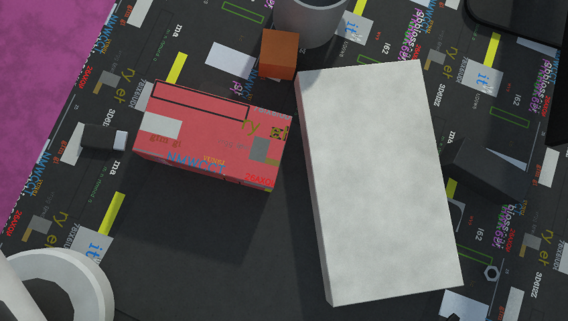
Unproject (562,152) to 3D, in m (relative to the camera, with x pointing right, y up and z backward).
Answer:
(0.330, 0.010, -0.480)

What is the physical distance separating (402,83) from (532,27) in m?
0.20

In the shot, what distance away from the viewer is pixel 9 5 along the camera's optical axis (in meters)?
1.17

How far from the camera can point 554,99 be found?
40.4cm

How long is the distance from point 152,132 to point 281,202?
0.15m

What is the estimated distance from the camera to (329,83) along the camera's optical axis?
427mm

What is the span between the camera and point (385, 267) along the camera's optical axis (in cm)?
40.3

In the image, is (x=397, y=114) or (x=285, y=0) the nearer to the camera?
(x=285, y=0)

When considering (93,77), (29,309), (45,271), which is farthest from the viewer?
(93,77)

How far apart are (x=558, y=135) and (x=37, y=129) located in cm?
120.2

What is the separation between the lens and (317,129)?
419 millimetres

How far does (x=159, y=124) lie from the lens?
39.0cm

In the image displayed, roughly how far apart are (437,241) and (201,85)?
30.0 centimetres

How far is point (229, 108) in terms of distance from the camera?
39.9 centimetres

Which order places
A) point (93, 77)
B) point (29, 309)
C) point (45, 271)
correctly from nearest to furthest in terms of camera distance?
point (29, 309), point (45, 271), point (93, 77)

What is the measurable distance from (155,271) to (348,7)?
370 millimetres

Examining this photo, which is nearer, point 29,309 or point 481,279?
point 29,309

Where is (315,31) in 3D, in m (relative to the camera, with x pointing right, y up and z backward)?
(0.033, 0.137, -0.430)

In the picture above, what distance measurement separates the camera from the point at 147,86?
0.45 metres

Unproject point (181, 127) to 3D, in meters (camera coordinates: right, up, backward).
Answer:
(-0.099, 0.032, -0.392)

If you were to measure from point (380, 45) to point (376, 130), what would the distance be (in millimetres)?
121

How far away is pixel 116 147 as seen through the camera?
1.409ft
